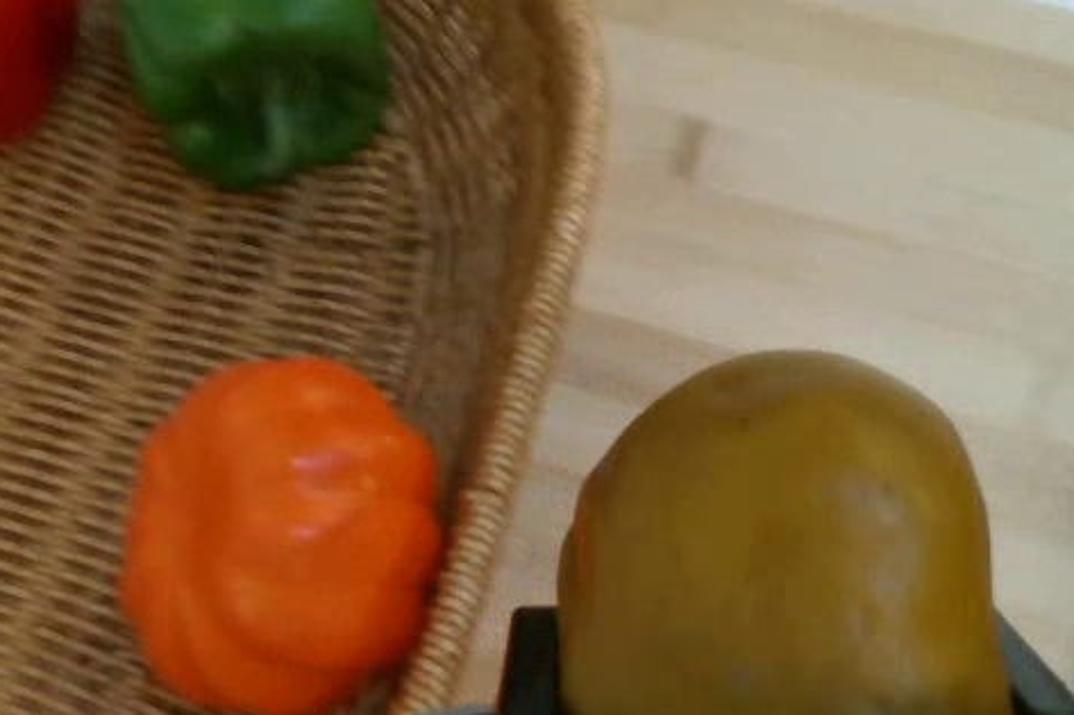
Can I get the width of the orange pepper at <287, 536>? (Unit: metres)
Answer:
0.073 metres
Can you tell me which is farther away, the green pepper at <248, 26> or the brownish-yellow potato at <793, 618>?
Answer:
The green pepper
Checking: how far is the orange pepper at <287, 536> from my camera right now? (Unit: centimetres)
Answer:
28.8 centimetres
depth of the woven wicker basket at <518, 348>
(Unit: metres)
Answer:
0.302 metres
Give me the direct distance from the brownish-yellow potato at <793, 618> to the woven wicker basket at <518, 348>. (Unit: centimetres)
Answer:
16.7 centimetres
